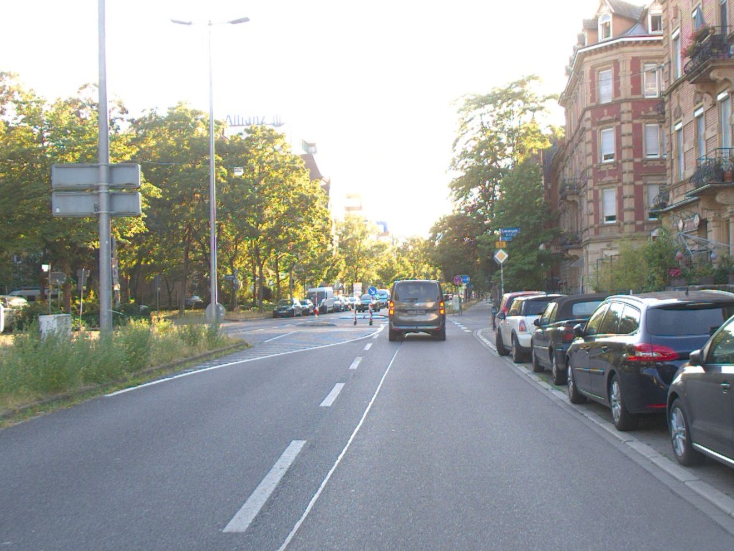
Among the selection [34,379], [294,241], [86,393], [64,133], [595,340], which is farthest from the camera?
[294,241]

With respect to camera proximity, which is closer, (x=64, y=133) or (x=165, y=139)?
(x=64, y=133)

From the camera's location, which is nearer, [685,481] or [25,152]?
[685,481]

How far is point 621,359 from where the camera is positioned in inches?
383

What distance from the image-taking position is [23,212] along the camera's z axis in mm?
45830

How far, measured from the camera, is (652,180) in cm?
5315

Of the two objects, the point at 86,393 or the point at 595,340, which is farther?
the point at 86,393

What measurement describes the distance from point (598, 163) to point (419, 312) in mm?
30698

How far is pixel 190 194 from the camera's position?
61647 millimetres

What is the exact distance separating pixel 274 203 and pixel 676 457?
210 ft

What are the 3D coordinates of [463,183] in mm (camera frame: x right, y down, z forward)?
(8021, -7218, 73993)

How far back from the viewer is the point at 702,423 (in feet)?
24.1

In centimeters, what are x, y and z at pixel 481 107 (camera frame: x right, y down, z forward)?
(947, -1321, 7382)

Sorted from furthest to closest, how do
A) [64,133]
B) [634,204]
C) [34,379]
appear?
1. [634,204]
2. [64,133]
3. [34,379]

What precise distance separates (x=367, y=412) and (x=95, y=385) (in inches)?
195

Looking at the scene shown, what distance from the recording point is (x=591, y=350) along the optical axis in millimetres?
11314

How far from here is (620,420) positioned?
392 inches

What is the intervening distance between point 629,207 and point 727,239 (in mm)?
24026

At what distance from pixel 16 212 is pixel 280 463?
41.0m

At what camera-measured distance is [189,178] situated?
62451 mm

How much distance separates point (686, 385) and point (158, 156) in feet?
192

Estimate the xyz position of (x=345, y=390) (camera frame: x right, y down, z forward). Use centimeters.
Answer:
(-34, 179, 1469)

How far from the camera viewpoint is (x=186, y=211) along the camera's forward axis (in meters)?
68.7
